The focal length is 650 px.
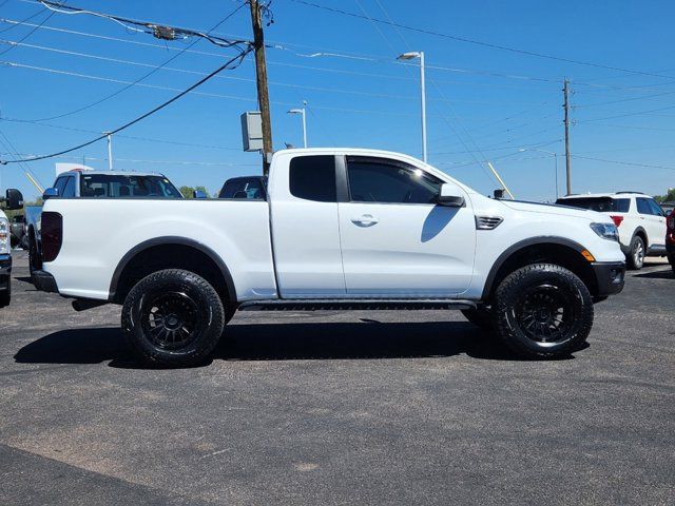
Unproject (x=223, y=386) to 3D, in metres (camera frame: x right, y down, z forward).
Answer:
(-0.93, 1.09, 5.31)

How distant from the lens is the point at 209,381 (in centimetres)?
549

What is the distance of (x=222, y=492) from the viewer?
331 centimetres

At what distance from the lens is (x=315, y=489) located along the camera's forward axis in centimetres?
334

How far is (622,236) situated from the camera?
14.7 m

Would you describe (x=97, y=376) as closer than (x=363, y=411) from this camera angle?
No

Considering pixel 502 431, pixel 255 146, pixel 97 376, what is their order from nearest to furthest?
pixel 502 431 → pixel 97 376 → pixel 255 146

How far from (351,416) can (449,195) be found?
7.76ft

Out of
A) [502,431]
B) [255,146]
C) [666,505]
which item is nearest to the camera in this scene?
[666,505]

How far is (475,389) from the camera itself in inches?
201

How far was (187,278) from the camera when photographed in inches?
229

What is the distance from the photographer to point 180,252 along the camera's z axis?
6.11 metres

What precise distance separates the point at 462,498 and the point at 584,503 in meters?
0.59

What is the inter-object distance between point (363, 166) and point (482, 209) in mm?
1196

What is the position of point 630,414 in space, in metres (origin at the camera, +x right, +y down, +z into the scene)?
(2.00, 1.11, 4.44)

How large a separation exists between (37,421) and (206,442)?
1.32m

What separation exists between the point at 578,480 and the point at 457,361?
8.79 feet

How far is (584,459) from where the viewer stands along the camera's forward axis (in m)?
3.69

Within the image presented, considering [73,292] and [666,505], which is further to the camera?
[73,292]

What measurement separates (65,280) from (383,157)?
10.3ft

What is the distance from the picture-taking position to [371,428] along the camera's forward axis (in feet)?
13.9

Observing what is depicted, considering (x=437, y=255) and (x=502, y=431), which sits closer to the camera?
(x=502, y=431)

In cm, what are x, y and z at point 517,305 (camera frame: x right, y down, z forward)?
(167, 48, 602)
